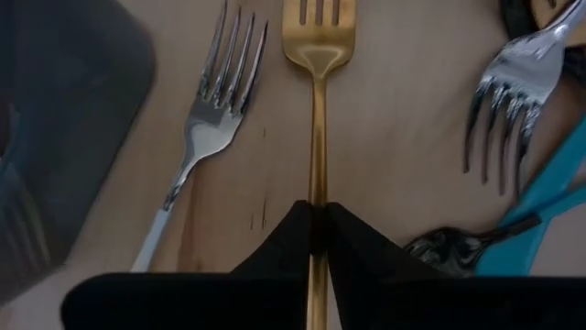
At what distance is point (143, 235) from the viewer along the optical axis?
11.9cm

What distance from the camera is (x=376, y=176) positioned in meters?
0.12

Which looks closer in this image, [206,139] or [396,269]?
[396,269]

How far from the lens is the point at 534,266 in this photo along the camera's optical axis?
116 millimetres

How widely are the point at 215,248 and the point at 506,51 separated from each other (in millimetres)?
135

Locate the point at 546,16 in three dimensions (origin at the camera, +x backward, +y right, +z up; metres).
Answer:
(-0.106, 0.091, 0.055)

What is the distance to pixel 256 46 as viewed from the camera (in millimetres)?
115

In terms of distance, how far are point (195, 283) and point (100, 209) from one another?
0.11 metres

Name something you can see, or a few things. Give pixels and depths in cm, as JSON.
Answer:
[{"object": "pale wooden tabletop", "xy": [394, 119], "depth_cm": 11.5}, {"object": "silver fork", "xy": [206, 128], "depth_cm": 11.5}, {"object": "slim all-gold metal fork", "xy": [318, 111], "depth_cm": 11.3}]

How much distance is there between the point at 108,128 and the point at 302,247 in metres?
0.10

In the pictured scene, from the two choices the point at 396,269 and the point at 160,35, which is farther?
the point at 160,35

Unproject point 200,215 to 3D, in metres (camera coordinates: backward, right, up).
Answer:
(-0.119, -0.038, -0.019)

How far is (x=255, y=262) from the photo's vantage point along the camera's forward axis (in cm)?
6.3

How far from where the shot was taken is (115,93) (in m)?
0.12

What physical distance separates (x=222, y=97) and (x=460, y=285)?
0.10 metres

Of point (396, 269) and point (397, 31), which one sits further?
point (397, 31)

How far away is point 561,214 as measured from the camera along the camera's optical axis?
114 mm

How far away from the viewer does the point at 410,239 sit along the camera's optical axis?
0.12 m
